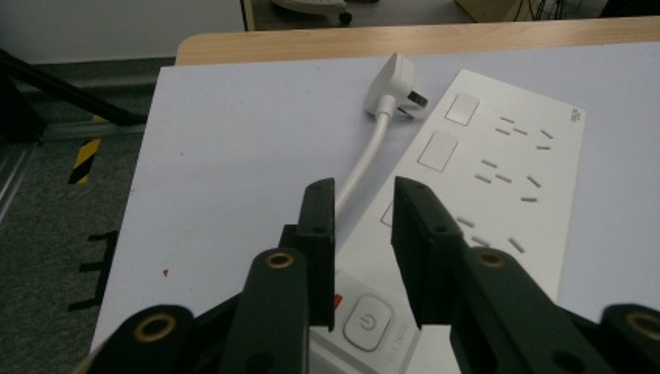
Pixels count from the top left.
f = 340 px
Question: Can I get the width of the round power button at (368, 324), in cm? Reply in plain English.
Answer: The breadth of the round power button at (368, 324) is about 1.4 cm.

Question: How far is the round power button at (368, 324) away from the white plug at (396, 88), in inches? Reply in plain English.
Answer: The actual distance between the round power button at (368, 324) and the white plug at (396, 88) is close to 5.8 in.

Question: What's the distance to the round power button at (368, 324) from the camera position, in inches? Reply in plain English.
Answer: From where the picture was taken, the round power button at (368, 324) is about 4.8 in away.

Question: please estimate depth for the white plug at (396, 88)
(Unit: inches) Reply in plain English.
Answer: The estimated depth of the white plug at (396, 88) from the camera is 8.4 in.

